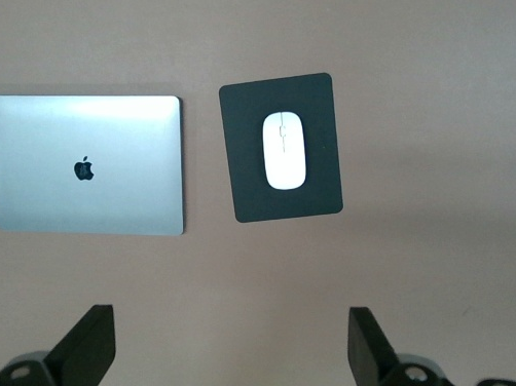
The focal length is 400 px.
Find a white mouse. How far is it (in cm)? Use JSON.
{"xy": [281, 128], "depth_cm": 56.9}
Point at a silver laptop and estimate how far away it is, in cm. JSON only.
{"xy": [80, 164], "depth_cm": 60.5}
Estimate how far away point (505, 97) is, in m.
0.564
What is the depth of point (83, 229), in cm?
62.6
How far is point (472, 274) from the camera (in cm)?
61.3
